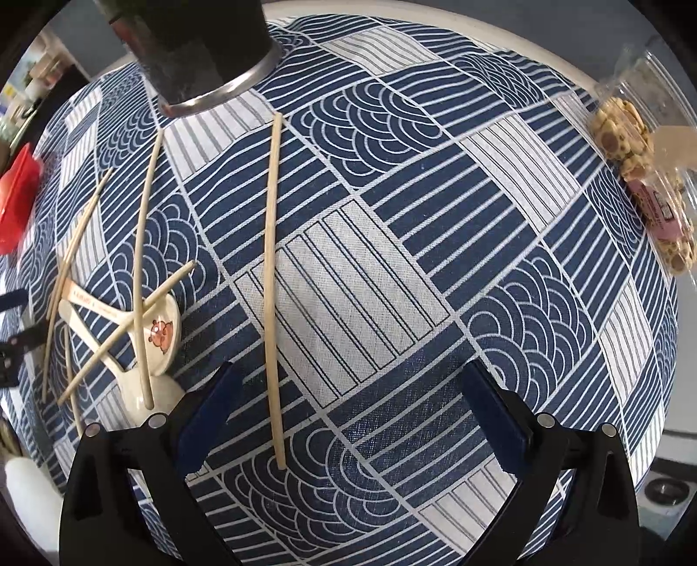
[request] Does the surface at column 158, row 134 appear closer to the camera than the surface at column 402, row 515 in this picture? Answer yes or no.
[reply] no
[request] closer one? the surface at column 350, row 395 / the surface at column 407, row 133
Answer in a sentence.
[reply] Comparing how far the surface at column 350, row 395 and the surface at column 407, row 133 are from the camera, the nearer is the surface at column 350, row 395.
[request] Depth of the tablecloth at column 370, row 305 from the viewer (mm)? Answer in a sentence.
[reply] The camera is separated from the tablecloth at column 370, row 305 by 116 mm.
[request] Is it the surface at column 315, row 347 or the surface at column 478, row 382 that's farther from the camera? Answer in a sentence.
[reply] Of the surface at column 315, row 347 and the surface at column 478, row 382, the more remote from the camera is the surface at column 315, row 347.
